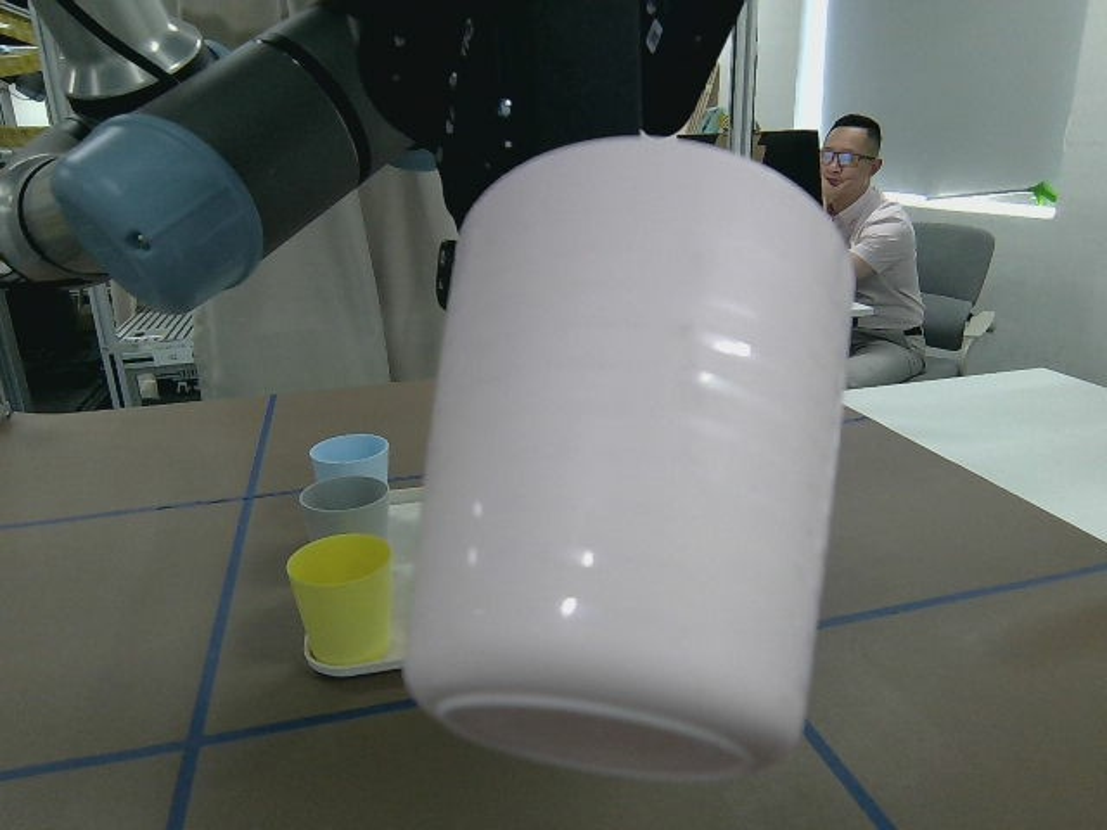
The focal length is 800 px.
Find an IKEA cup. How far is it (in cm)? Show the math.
Pixel: (351, 595)
Endpoints: (338, 536), (343, 664)
Apparent size = √((343 − 338)² + (664 − 536)²) = 128 px
Actual size ≈ 9.6 cm
Depth = focal length × actual size ÷ apparent size = 800 × 9.6 ÷ 128 = 60.0 cm
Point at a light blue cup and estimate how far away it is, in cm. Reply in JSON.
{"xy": [358, 453], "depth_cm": 82.8}
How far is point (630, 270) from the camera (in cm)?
13.8
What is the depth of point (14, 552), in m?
0.80
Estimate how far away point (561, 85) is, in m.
0.19
